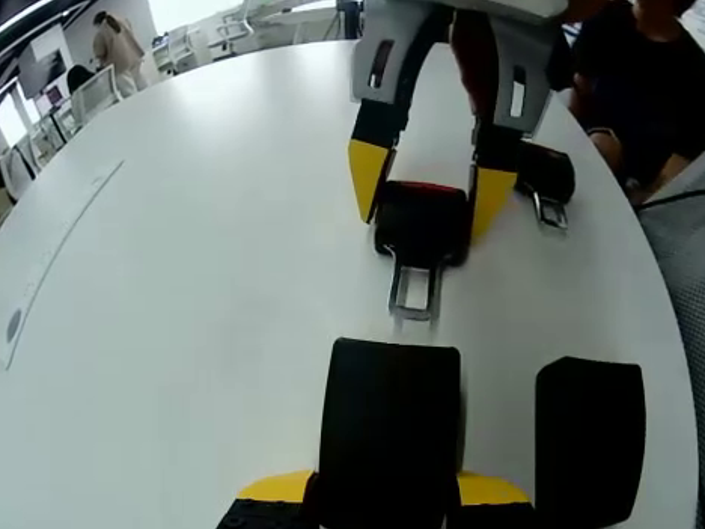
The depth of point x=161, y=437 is 11.9 centimetres.
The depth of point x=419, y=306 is 15.3 centimetres.
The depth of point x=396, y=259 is 16.4 centimetres.
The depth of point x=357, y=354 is 10.6 centimetres.
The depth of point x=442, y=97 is 29.9 centimetres.
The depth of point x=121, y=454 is 11.2 centimetres.
